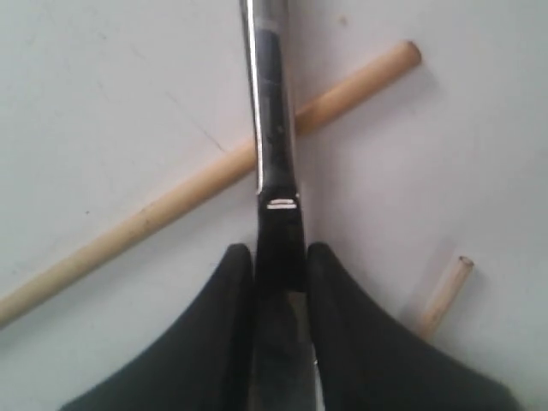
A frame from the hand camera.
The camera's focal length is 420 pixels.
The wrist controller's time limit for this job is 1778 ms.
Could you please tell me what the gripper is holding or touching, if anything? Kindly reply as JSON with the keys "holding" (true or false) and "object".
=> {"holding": true, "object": "slim, shiny metal object"}
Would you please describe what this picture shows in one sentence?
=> A black gripper holds a slim, shiny metal object above a pale surface where thin wooden sticks are lying.
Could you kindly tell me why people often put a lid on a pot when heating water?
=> A lid keeps the heat in, so the water boils sooner.
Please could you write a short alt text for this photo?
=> Gripper with shiny metal object over wooden sticks
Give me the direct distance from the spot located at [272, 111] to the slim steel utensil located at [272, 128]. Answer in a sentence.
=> The vector from the spot located at [272, 111] to the slim steel utensil located at [272, 128] has a length of 0.4 cm.
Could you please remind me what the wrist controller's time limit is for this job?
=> 1778 ms
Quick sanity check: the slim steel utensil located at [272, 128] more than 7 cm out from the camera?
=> yes
